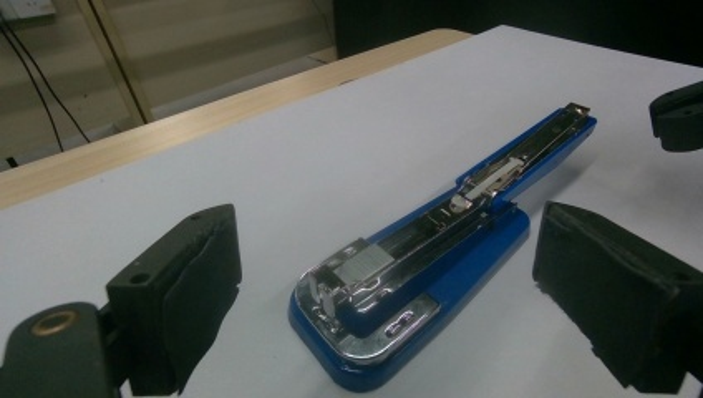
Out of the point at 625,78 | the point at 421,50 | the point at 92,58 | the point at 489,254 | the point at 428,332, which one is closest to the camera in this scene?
the point at 428,332

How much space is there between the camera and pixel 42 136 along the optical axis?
1.064 metres

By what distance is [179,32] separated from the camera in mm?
1234

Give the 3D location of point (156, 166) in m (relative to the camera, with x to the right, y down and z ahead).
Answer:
(-0.144, -0.024, 0.264)

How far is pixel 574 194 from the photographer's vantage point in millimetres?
225

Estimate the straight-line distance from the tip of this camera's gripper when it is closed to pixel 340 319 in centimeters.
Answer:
5.3

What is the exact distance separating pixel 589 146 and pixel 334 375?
0.807ft

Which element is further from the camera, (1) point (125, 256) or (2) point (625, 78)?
(2) point (625, 78)

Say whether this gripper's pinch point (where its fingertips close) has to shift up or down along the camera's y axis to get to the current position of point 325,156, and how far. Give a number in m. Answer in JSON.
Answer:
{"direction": "up", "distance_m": 0.039}

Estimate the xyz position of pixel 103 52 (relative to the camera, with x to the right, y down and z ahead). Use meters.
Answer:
(-0.774, -0.459, 1.113)

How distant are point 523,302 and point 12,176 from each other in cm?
38.9

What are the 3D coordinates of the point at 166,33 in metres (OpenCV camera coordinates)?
(-0.628, -0.561, 1.211)

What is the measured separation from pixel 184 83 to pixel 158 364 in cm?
145.7

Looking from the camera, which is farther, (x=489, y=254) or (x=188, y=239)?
(x=489, y=254)

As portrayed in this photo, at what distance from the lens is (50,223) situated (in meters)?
0.222

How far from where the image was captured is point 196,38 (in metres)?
1.280

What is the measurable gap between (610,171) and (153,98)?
140.0 centimetres

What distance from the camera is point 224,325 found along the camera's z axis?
0.166 meters

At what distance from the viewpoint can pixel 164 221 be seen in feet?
0.721

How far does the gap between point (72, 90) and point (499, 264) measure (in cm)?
135.6

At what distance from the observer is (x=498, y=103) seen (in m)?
0.321

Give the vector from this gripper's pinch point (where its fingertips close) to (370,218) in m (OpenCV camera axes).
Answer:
(0.002, 0.004, 0.103)

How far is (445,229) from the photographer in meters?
0.166

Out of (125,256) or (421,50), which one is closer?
(125,256)

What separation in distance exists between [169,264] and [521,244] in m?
0.178

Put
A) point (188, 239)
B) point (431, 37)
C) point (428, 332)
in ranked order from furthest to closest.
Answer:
point (431, 37), point (428, 332), point (188, 239)

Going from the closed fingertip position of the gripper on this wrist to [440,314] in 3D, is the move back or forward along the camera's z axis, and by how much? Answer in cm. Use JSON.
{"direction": "forward", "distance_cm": 4.3}
